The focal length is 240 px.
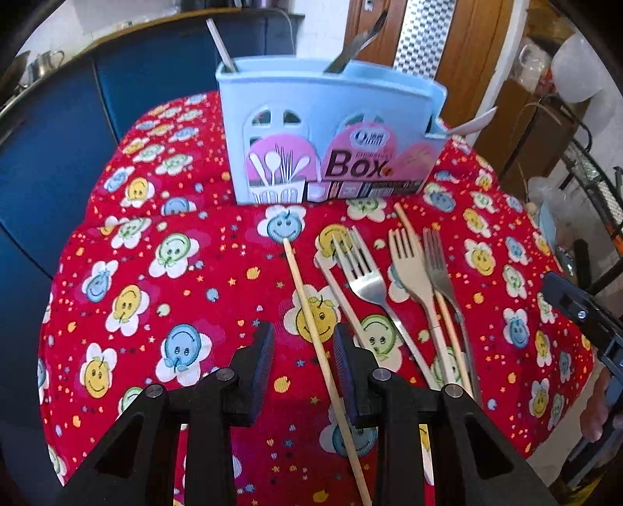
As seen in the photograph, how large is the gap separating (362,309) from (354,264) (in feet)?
0.108

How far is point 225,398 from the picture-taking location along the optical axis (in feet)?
0.223

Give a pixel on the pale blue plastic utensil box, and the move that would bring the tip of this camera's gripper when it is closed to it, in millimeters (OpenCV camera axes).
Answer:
(331, 132), offset (17, -124, 12)

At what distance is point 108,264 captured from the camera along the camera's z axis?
149 mm

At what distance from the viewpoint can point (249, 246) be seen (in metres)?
0.168

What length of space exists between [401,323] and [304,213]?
0.110 meters

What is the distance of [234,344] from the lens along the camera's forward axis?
0.436 feet

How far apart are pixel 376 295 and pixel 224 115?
0.155 m

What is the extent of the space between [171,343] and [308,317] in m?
0.088

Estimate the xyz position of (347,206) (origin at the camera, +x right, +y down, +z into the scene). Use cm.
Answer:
(3.5, -5.1, 19.7)

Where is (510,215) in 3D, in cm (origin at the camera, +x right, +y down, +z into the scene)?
(26.6, -6.7, 22.3)

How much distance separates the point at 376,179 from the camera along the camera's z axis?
190 millimetres

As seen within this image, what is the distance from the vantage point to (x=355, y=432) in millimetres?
110

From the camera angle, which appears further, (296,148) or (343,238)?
(343,238)

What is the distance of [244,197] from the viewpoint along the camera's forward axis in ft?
0.620

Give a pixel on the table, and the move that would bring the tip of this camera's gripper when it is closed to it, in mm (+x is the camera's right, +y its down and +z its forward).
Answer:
(164, 304), offset (-95, -10, 9)

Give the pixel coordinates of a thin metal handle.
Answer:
(220, 45)

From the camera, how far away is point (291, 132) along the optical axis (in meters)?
0.139

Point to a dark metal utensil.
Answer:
[356, 41]

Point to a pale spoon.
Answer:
(473, 123)

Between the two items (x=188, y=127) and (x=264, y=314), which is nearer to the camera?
(x=264, y=314)

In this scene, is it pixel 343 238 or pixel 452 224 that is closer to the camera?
pixel 343 238
